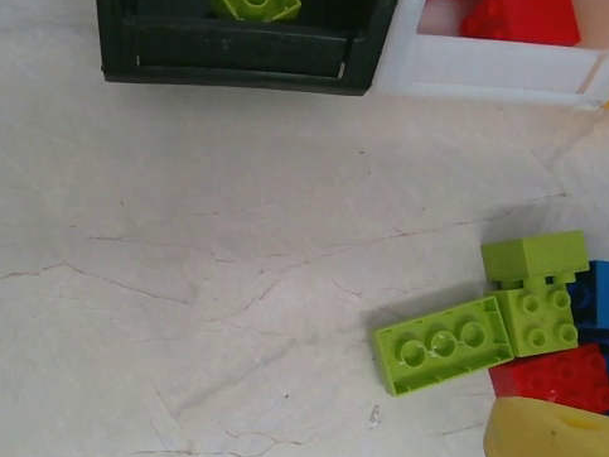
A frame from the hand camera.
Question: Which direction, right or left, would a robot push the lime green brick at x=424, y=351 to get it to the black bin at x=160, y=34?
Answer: left

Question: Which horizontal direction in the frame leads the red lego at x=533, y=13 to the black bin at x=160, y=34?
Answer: left

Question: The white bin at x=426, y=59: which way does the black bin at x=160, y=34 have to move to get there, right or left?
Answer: right

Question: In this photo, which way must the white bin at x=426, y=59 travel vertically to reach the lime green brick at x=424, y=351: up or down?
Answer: down

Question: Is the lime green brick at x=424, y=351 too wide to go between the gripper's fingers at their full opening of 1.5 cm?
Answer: yep

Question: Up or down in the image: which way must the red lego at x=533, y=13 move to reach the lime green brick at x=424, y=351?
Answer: down

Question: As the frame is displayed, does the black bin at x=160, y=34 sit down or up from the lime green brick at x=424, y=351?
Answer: up

